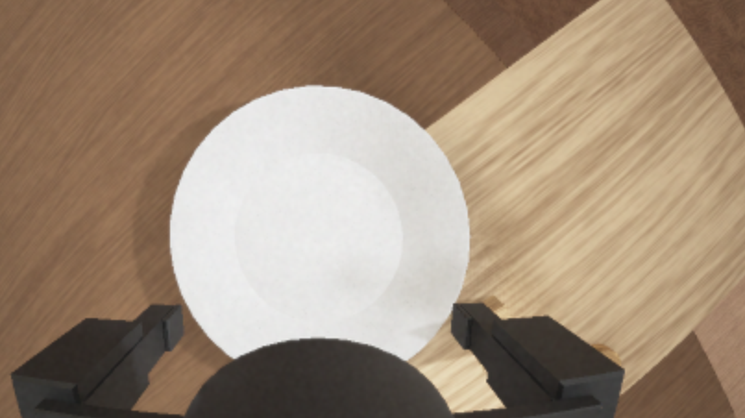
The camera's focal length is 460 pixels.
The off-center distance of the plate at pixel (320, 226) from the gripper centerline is 0.3 cm right.
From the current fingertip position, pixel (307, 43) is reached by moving 0.8 cm left, 16.4 cm up and 25.1 cm forward.
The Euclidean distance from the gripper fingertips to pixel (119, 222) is 32.8 cm.
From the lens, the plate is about 39.7 cm away.
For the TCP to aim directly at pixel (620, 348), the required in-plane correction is 28.9 cm right and 11.4 cm down.
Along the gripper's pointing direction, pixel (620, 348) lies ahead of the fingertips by 18.8 cm.
